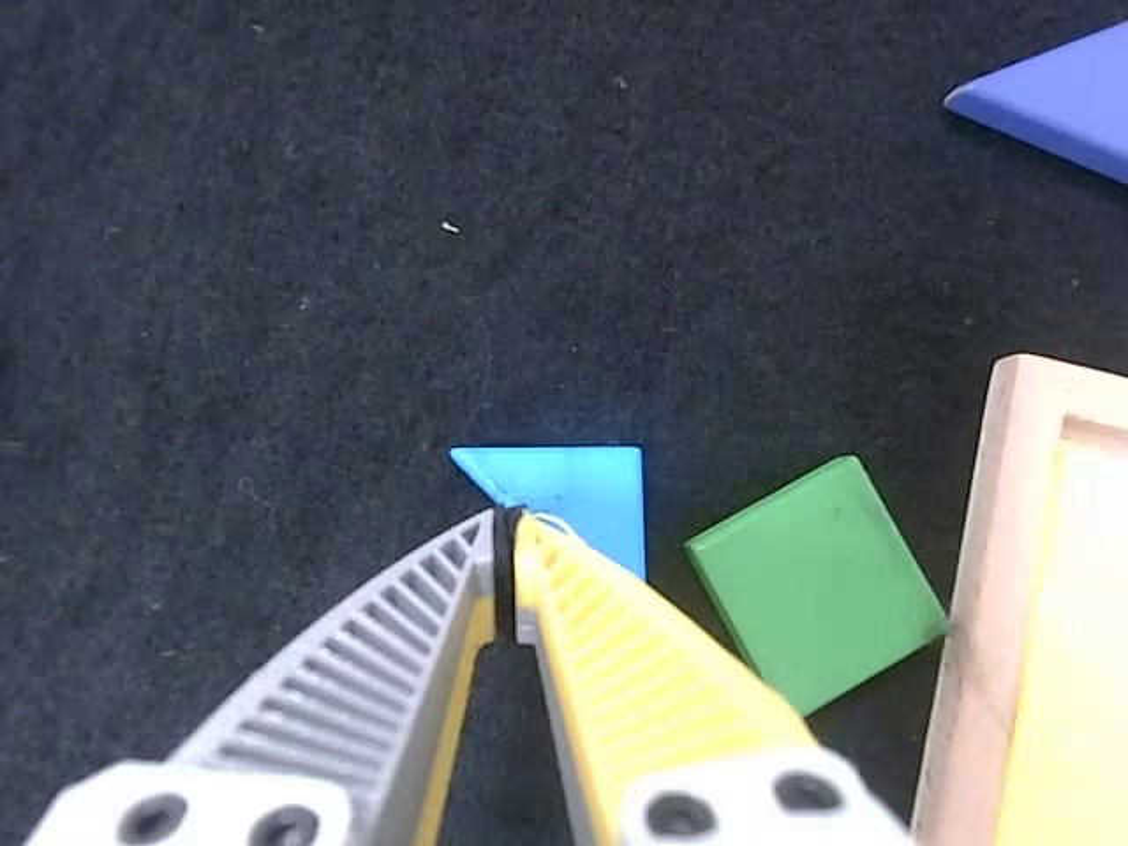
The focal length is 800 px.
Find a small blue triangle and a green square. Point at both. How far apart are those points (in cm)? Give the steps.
Small blue triangle: at (589, 485), depth ≈ 14.1 cm
Green square: at (813, 577), depth ≈ 14.1 cm
Difference across the image ≈ 4.2 cm
Depth difference = 14.1 - 14.1 = 0.0 cm
Total distance = √(difference across the image² + depth difference²) = √(4.2² + 0.0²) = 4.2 cm
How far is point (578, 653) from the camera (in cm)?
9.9
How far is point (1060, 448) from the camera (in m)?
0.152
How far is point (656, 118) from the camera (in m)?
0.158
